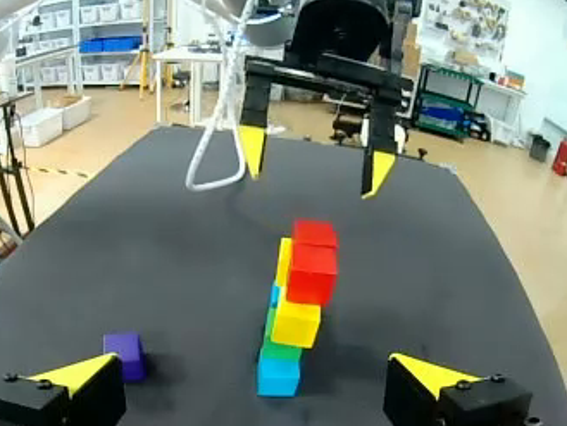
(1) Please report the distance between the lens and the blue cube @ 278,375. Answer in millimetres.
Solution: 267 millimetres.
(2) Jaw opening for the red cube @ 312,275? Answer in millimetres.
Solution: 30 millimetres.
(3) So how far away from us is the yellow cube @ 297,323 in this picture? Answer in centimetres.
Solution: 24.4 centimetres.
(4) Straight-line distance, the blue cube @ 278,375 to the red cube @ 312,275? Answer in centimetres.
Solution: 9.1 centimetres.
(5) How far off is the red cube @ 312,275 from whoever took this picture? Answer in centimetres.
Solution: 23.6 centimetres.
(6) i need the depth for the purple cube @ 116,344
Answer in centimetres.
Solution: 27.1 centimetres.
